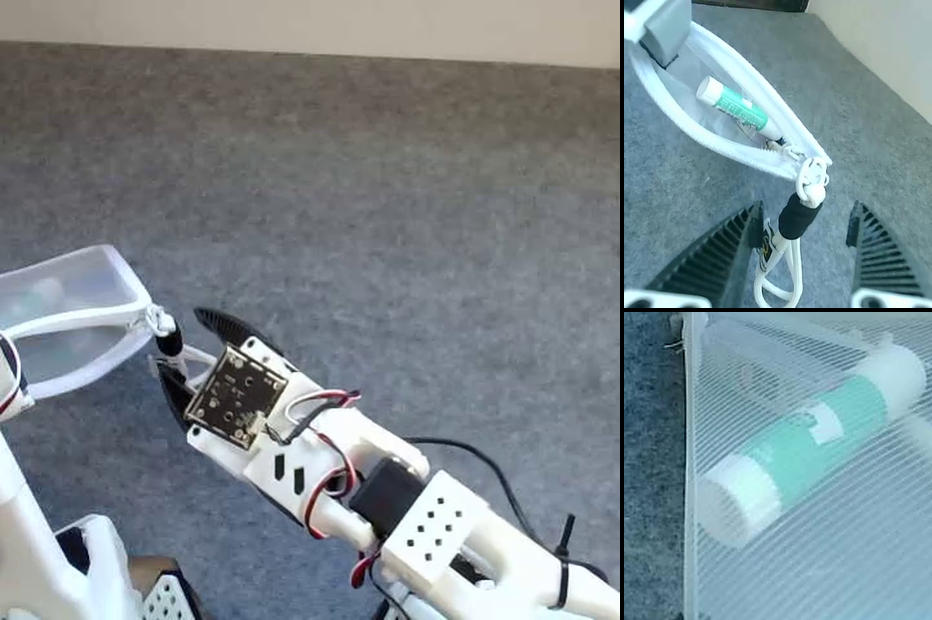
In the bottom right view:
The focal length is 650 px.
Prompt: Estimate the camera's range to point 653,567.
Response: 0.247 metres.

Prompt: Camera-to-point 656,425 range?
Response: 0.259 metres.

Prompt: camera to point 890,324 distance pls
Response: 0.264 metres.

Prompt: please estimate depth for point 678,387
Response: 0.262 metres.

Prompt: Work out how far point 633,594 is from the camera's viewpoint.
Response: 0.244 metres.

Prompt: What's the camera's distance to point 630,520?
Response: 0.250 metres.

